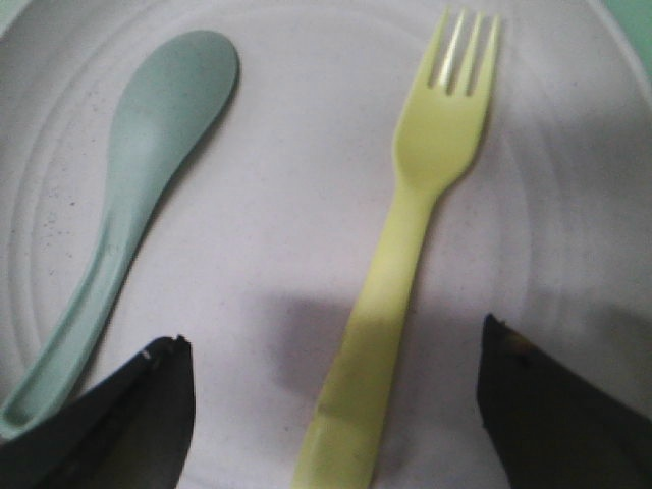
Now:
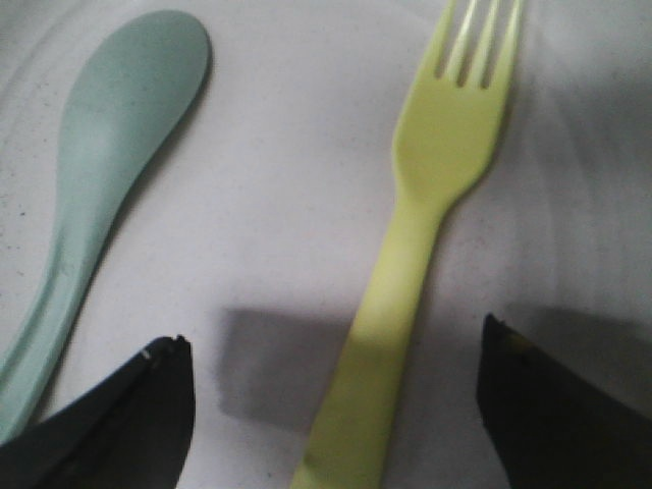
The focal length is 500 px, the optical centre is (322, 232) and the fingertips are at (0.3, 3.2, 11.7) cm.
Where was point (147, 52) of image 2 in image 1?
[186, 65]
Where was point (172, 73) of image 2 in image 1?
[207, 83]
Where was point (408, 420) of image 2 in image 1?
[405, 378]
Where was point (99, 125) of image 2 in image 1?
[145, 126]
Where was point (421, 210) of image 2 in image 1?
[416, 198]
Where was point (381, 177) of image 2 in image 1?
[383, 170]
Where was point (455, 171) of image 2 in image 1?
[445, 164]
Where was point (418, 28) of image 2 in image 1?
[414, 46]
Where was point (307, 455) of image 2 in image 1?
[320, 406]
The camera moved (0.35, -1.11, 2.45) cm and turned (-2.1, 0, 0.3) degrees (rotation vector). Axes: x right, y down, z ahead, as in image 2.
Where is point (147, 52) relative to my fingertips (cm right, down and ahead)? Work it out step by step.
Same point in image 1: (186, 65)
Lens distortion: small
Corrected for the turn = (186, 65) rotated by (2.1, 0, -0.3) degrees = (183, 45)
Disparity in x = 183 - 147 = 36 px
Pixels from centre = 183 - 322 = -139 px
Depth = (focal length * move right - pixels from centre * move ahead) / disparity = (500 * 0.35 - (-139) * 2.45) / 36 = (175 - (-340.55)) / 36 = 515.55 / 36 = 14.3 cm
Right of the camera = (x - centre x) * depth / focal length = (147 - 322) * 14.3 / 500 = -5.0 cm
Down from the camera = (y - centre y) * depth / focal length = (52 - 232) * 14.3 / 500 = -5.1 cm
Offset = (right, down, depth) - fingertips = (-5.0, -5.1, 14.3) - (0.3, 3.2, 11.7) = (-5.3, -8.3, 2.6) cm
Between the fingers? no
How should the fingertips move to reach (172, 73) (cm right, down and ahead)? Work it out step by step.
Same point in image 1: (207, 83)
Lens distortion: small
Corrected for the turn = (207, 83) rotated by (2.1, 0, -0.3) degrees = (205, 63)
Disparity in x = 205 - 172 = 33 px
Pixels from centre = 205 - 322 = -117 px
Depth = (focal length * move right - pixels from centre * move ahead) / disparity = (500 * 0.35 - (-117) * 2.45) / 33 = (175 - (-286.65)) / 33 = 461.65 / 33 = 14.0 cm
Right of the camera = (x - centre x) * depth / focal length = (172 - 322) * 14.0 / 500 = -4.2 cm
Down from the camera = (y - centre y) * depth / focal length = (73 - 232) * 14.0 / 500 = -4.5 cm
Offset = (right, down, depth) - fingertips = (-4.2, -4.5, 14.0) - (0.3, 3.2, 11.7) = (-4.5, -7.7, 2.3) cm
Between the fingers? no
